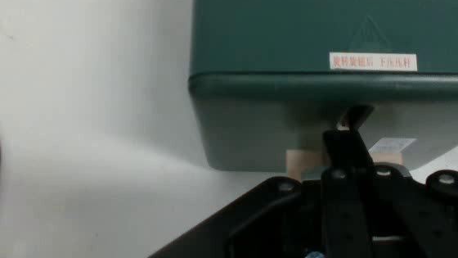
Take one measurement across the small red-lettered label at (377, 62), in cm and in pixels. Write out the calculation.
Real span ≈ 3.0 cm
Edges: (329, 61), (416, 63)
Span in the image = √((416 - 329)² + (63 - 61)²) = 87 px
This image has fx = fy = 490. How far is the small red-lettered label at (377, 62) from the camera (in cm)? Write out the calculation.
Depth = focal length · real span / span in the image = 490 · 3.0 / 87 = 16.9 cm
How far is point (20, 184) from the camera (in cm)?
31.1
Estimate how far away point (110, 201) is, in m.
0.308
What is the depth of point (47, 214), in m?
0.305
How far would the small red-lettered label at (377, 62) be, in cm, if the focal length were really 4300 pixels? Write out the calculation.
Depth = focal length · real span / span in the image = 4300 · 3.0 / 87 = 148.3 cm
